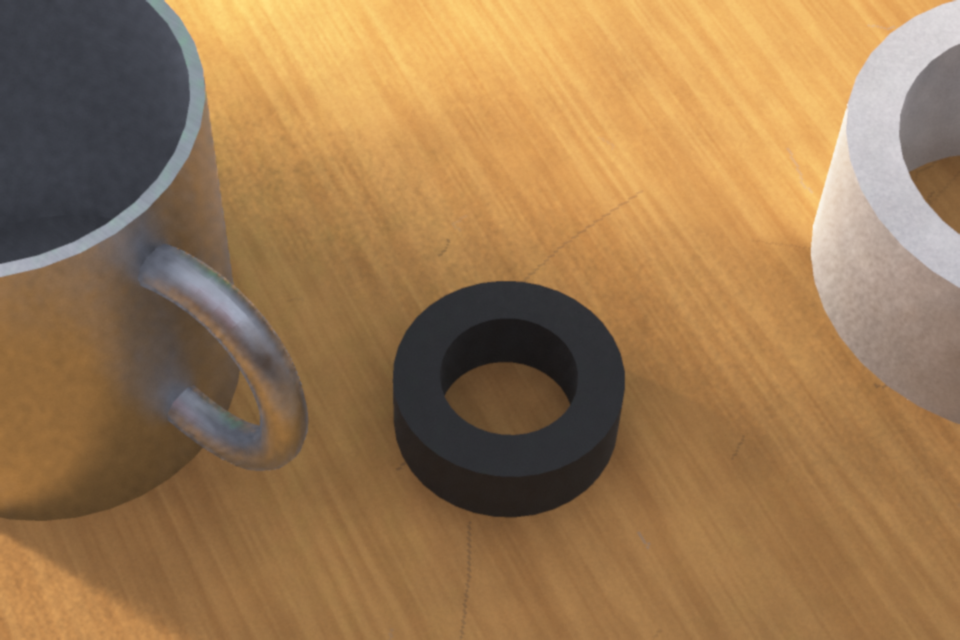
Of the two, the mug near [106, 295] and point [934, 54], the farther is point [934, 54].
Looking through the camera, point [760, 329] is about 0.467 m away.
The estimated distance from the mug near [106, 295] to point [489, 442] is 0.098 m.
Of point [257, 447] and point [13, 180], the more remote from the camera is point [13, 180].
The distance from the camera to point [489, 442] is 0.425 m.
The camera sees point [461, 314] at a depth of 0.445 m.
